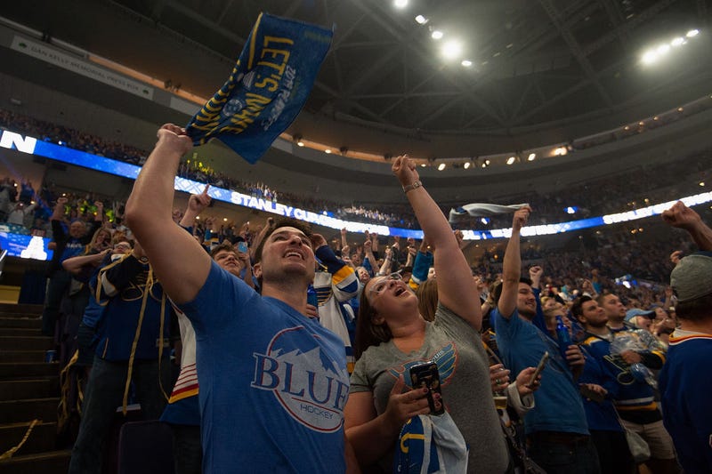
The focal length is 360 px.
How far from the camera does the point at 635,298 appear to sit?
12781 mm

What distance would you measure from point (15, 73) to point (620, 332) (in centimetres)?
1753

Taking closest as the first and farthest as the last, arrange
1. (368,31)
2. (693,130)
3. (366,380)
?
(366,380), (368,31), (693,130)

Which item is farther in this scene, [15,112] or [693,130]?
[693,130]

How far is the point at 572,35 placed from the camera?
50.5 feet

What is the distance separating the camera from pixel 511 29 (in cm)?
1467

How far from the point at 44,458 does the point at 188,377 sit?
166 cm

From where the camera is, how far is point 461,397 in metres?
1.33

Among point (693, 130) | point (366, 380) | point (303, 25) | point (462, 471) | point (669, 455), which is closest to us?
point (462, 471)

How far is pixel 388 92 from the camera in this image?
1928 centimetres

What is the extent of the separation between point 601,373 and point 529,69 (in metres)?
17.6

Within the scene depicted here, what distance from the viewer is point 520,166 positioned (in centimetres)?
2219

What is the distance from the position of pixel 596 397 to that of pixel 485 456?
1.76 metres

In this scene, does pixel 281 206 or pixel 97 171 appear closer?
pixel 97 171

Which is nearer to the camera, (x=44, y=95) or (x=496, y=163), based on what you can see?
(x=44, y=95)

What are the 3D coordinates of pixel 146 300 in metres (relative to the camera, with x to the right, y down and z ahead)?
(-1.49, 0.45, 2.57)

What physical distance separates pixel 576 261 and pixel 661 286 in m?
5.73

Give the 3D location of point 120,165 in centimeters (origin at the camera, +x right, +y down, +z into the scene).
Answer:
(-807, -244, 1243)

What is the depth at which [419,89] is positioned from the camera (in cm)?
1883

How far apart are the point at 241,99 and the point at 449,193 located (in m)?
23.4

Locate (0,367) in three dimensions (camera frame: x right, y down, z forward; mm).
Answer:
(-3292, 1211, 3355)

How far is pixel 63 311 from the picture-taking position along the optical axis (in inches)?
157

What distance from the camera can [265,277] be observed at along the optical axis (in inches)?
53.4
